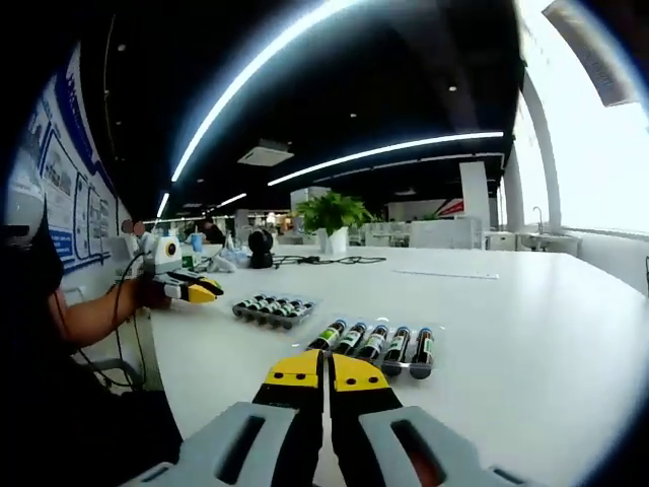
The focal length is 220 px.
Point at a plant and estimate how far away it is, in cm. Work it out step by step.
Position in the image: (330, 212)
Edges: (304, 223), (361, 202)
Size in the image = sqrt((361 - 304)^2 + (223 - 202)^2) = 61 px
Real size ≈ 30.5 cm
Distance from the camera = focal length * real size / size in the image = 220 * 30.5 / 61 = 110.0 cm
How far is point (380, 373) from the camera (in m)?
0.081
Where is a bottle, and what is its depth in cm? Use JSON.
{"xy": [372, 347], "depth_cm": 17.9}
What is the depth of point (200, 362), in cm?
16.9
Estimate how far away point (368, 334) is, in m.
0.220
